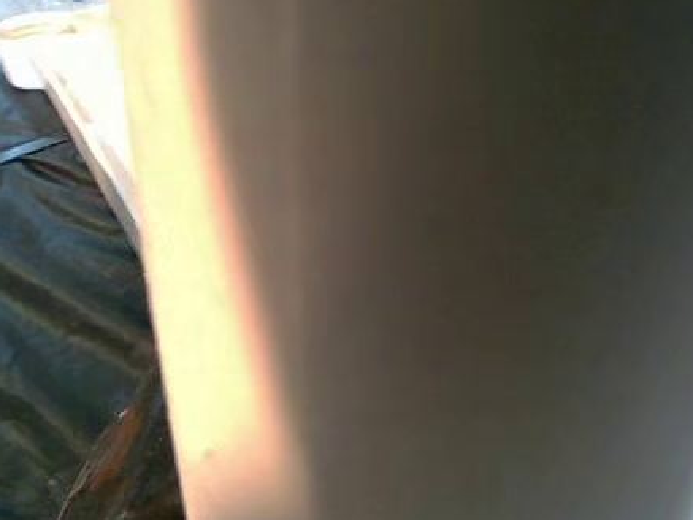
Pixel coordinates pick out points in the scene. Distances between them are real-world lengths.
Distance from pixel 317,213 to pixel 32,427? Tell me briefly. Pixel 32,427 and pixel 317,213 sit about 9.1 inches from each other.
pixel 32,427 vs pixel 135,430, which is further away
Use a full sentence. Between pixel 32,427 and pixel 135,430, the object deeper in the scene is pixel 32,427.
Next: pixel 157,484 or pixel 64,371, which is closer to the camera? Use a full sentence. Between pixel 157,484 and pixel 64,371, the lens is nearest to pixel 157,484.
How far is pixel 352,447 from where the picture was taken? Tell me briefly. The distance between the lens and pixel 352,447 is 2.1 inches.
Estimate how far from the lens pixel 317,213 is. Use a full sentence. From the viewpoint of this photo, pixel 317,213 is 1.8 inches away.
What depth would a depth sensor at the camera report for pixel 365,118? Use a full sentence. In this image, the depth of pixel 365,118 is roughly 1.6 inches.
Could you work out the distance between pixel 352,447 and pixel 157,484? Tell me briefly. The straight-line distance between pixel 352,447 and pixel 157,484 is 0.9 inches.
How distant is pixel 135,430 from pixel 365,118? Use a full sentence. A string stretched from pixel 365,118 to pixel 135,430 would measure 1.8 inches.
